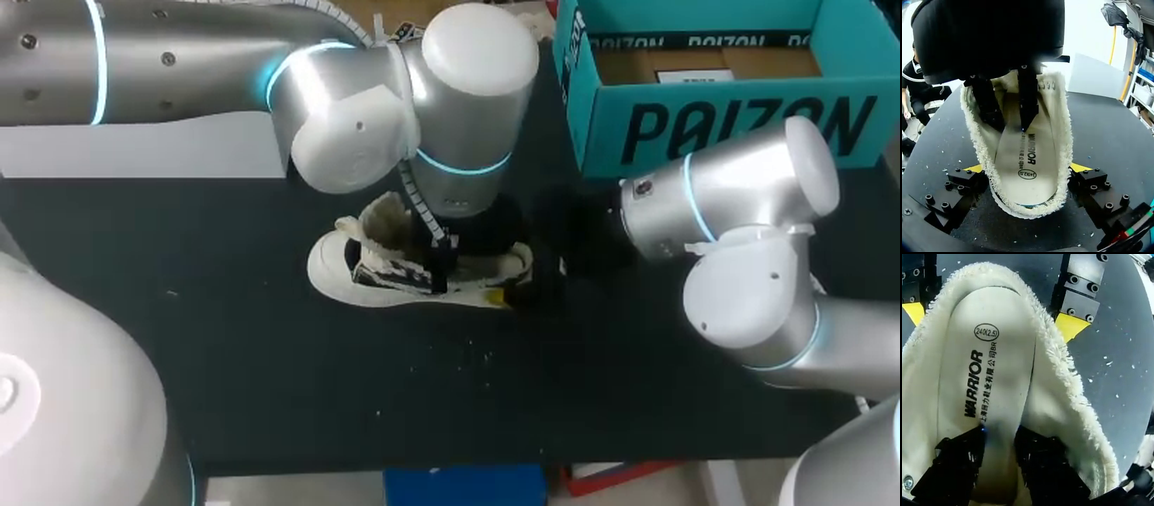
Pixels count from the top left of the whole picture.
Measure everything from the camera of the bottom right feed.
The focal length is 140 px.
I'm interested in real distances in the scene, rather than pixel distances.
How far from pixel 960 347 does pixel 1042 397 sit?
0.067 m

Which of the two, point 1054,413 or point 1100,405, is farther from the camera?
point 1100,405

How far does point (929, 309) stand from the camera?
5.8cm

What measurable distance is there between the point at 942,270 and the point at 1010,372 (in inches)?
5.10

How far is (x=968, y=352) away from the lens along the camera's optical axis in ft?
0.295

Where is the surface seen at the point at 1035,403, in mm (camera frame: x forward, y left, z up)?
(92, -5, -16)

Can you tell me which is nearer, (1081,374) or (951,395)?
(951,395)

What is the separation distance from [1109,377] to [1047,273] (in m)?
0.113

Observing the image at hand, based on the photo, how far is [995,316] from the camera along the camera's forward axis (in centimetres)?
8.6

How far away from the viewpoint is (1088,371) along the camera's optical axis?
11.5cm

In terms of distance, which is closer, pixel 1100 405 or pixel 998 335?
pixel 998 335

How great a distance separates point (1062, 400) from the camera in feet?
0.240

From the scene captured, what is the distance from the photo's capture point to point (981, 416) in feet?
0.316

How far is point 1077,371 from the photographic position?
0.373ft

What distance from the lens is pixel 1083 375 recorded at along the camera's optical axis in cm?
11.5

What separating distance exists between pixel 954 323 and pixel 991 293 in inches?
1.40

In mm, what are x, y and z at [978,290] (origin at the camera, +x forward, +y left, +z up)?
(80, 33, 66)

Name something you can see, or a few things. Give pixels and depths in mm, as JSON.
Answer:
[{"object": "cream insole", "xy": [983, 376], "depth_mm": 93}]
